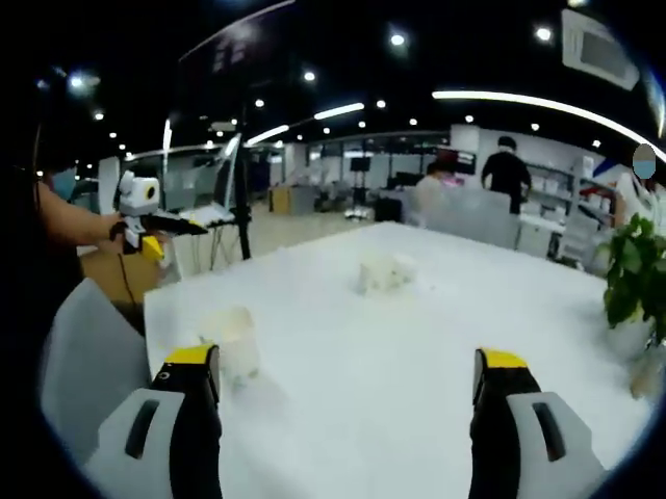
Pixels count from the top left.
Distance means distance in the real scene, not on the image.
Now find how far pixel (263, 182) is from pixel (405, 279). Just about 6.11 metres.
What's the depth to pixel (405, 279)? It's about 0.46 metres away.
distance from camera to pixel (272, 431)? The camera is 0.18 metres from pixel (272, 431).
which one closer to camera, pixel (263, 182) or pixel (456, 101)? Pixel (456, 101) is closer to the camera.
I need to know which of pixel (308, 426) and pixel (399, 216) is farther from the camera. That would be pixel (399, 216).
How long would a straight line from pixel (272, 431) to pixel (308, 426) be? Approximately 0.04 metres.
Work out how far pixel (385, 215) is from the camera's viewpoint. 4.61 metres from the camera.
